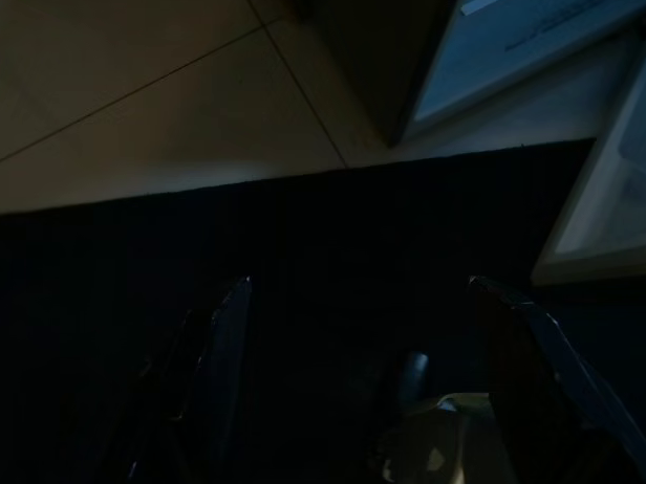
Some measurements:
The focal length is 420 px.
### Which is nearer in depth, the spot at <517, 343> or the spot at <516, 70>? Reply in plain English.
Closer: the spot at <517, 343>

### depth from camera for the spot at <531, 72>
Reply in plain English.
That's 631mm.

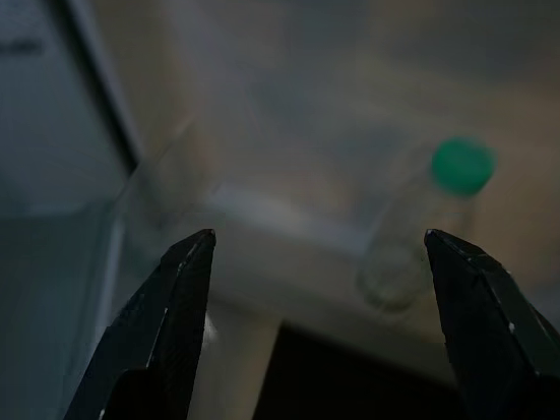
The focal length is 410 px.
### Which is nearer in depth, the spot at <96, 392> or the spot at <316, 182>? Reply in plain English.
Closer: the spot at <96, 392>

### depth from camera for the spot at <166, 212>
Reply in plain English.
That's 398mm.

